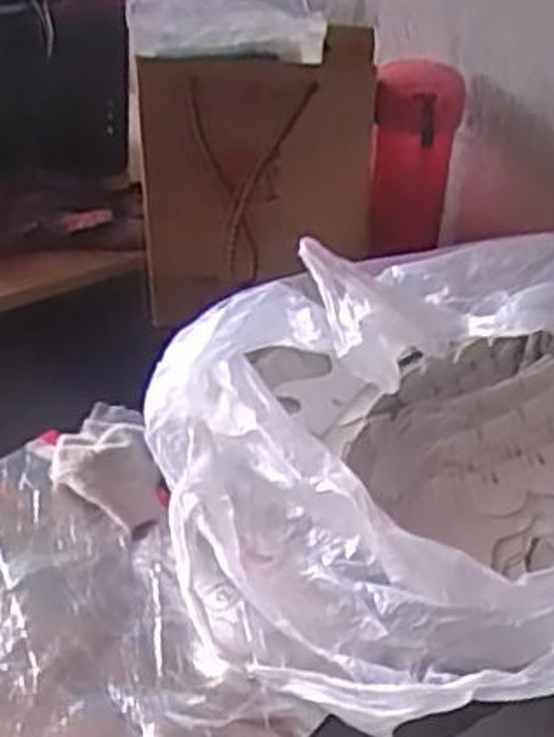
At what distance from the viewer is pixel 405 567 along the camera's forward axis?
50.8 cm

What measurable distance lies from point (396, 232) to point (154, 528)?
381mm

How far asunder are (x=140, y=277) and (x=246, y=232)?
0.601 ft

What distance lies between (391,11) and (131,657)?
668 millimetres

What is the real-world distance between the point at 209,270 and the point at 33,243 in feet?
0.729

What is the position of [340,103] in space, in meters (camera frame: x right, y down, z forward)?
(0.046, -0.190, 0.746)

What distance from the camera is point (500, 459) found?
60.2 cm

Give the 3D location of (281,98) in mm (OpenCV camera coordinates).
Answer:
(4, -195, 752)

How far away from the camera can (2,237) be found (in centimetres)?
93.8

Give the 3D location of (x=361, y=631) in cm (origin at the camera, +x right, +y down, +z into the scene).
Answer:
(4.4, 13.8, 51.5)

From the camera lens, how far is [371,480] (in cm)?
59.4

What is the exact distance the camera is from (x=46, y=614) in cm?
55.2

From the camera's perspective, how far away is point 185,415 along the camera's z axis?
0.627m

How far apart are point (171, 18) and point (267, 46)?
0.224ft

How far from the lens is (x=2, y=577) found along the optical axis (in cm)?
57.9

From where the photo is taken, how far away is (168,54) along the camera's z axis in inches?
29.01

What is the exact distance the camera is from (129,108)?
1.062m

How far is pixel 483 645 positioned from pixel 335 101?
42.2 centimetres
